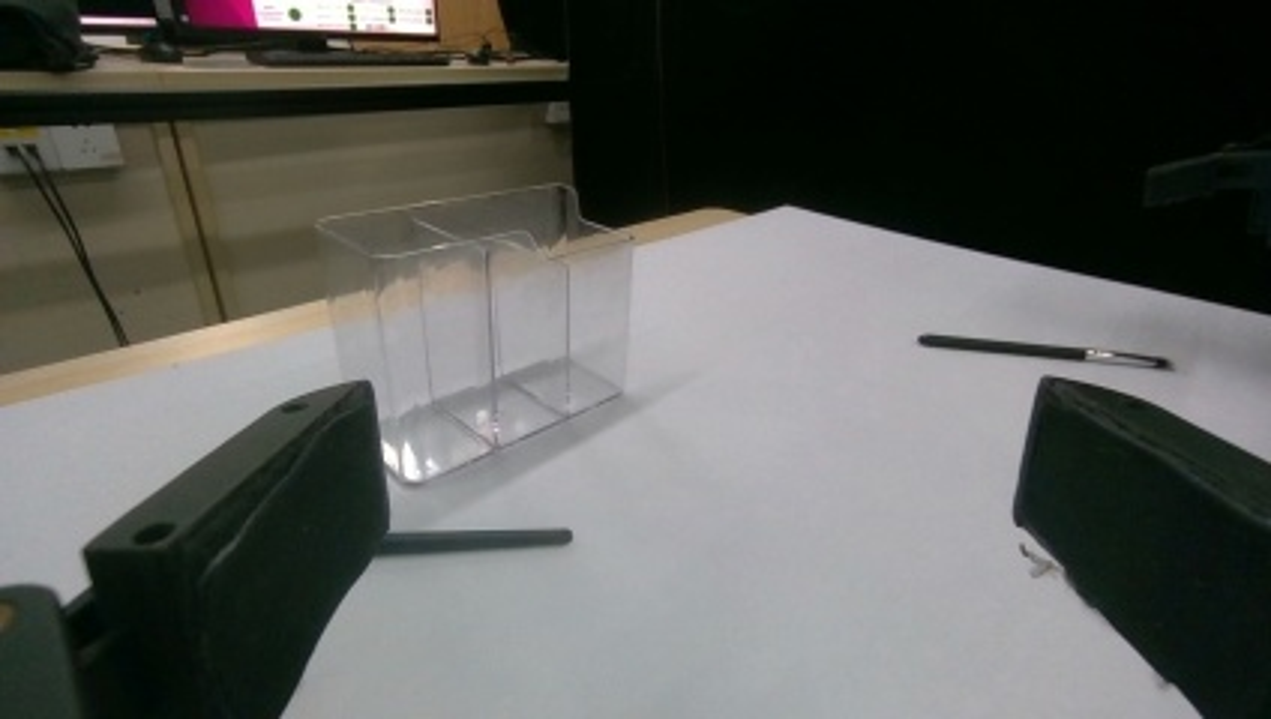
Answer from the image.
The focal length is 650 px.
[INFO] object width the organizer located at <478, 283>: 13 cm.
